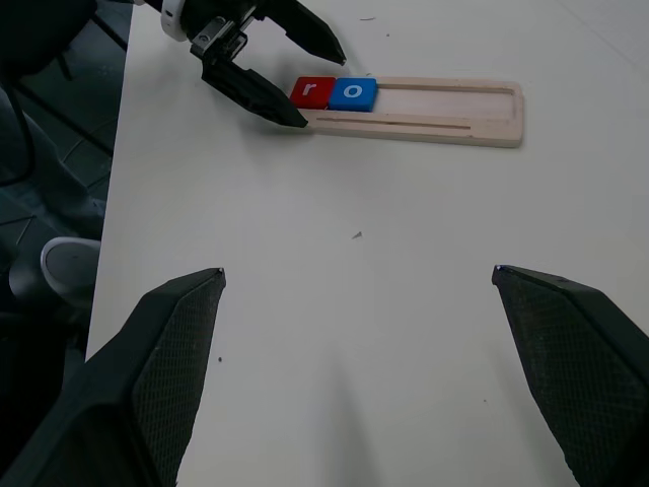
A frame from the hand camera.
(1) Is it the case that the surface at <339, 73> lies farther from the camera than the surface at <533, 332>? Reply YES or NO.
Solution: YES
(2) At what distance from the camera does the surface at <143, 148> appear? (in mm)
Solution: 321 millimetres
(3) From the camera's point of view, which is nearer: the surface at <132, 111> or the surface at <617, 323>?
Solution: The surface at <617, 323>
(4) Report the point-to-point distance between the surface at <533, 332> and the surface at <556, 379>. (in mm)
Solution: 12 millimetres
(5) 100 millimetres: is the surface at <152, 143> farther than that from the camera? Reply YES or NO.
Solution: YES
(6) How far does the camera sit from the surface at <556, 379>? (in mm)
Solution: 77 millimetres
